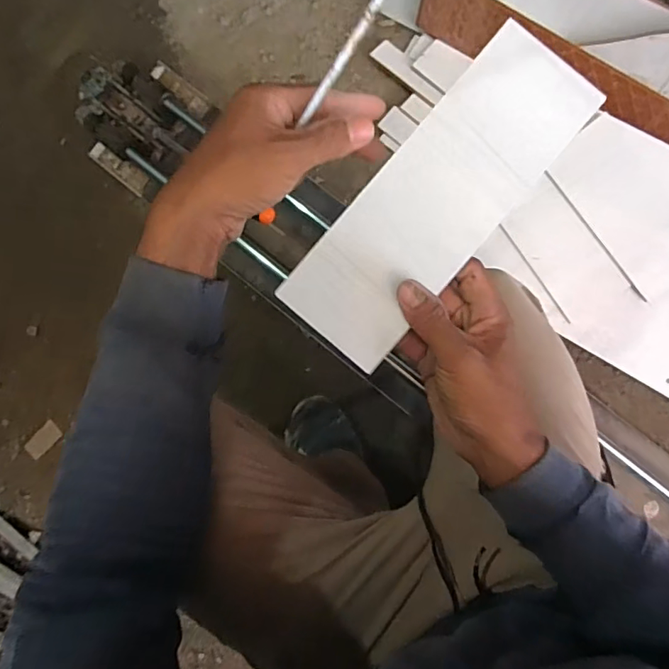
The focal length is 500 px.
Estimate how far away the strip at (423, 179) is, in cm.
35.7
